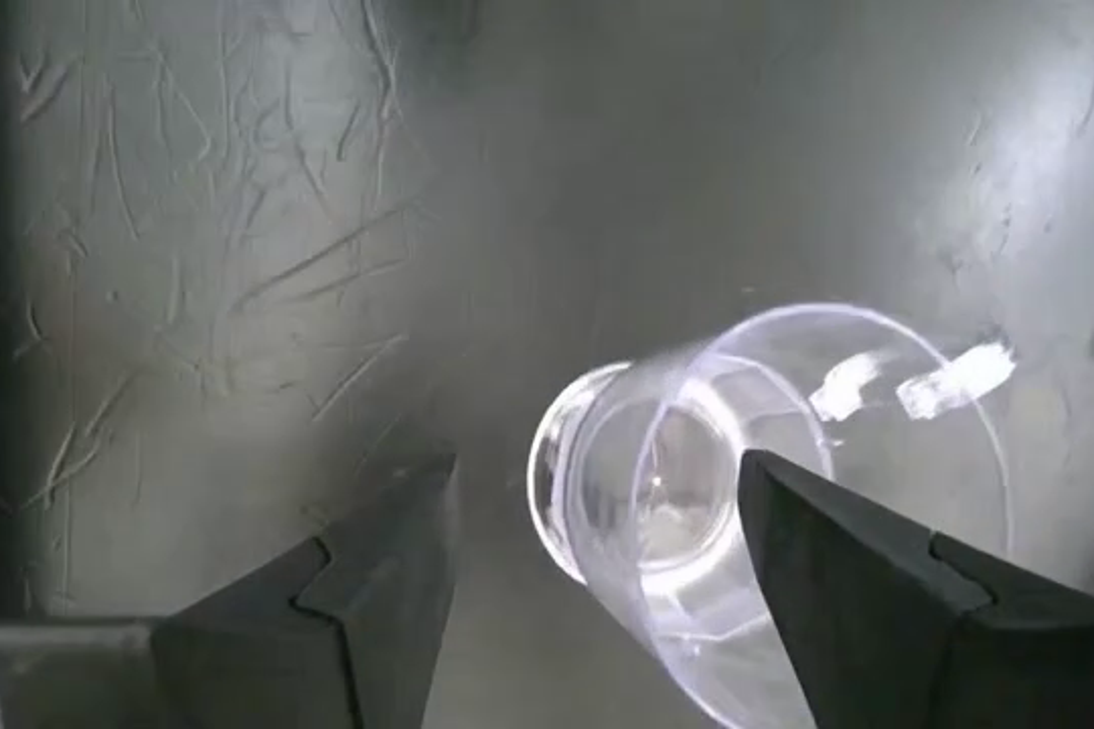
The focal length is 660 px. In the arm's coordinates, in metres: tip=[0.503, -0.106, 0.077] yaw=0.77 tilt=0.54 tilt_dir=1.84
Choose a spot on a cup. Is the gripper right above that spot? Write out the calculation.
Cup: at (685, 487)
Spot straight below the gripper: (519, 474)
Error right in the picture: about 0.042 m
Error up in the picture: about -0.004 m
Picture right, in the arm's axes = (cos(yaw), sin(yaw)) = (cos(0.77), sin(0.77)) = (0.718, 0.696)
Picture up, in the arm's axes = (-sin(yaw), cos(yaw)) = (-0.696, 0.718)
Move = error right * picture right + error up * picture up = 0.042 * (0.718, 0.696) + (-0.004) * (-0.696, 0.718) = (0.033, 0.026) m
Goal = tip + move = (0.503, -0.106) + (0.033, 0.026) = (0.536, -0.080) m
Length of the move = sqrt(0.033^2 + 0.026^2) = 0.042 m
Lined up (within 0.02 m)? 0.042 >= 0.02, so no
